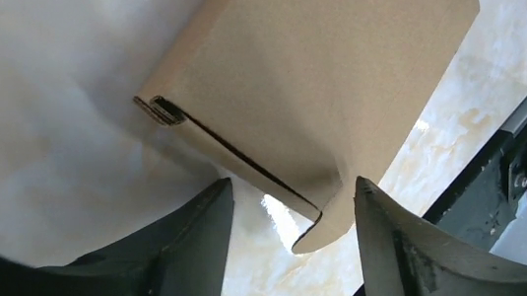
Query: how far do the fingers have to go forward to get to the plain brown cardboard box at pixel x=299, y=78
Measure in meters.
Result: ~0.013 meters
